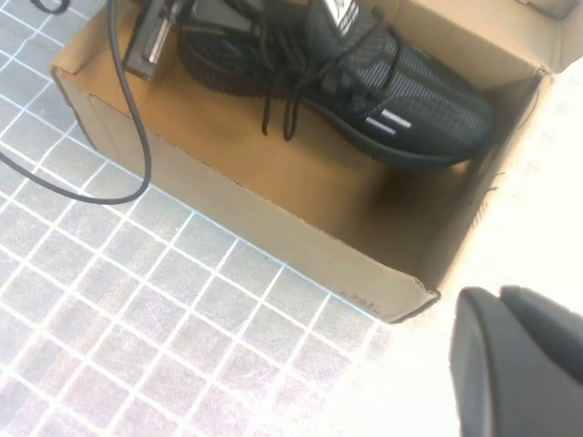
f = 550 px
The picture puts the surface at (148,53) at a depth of 368 mm.
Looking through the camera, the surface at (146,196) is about 505 mm away.
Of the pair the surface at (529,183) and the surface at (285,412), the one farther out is the surface at (529,183).
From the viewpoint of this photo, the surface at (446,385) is 464 mm away.
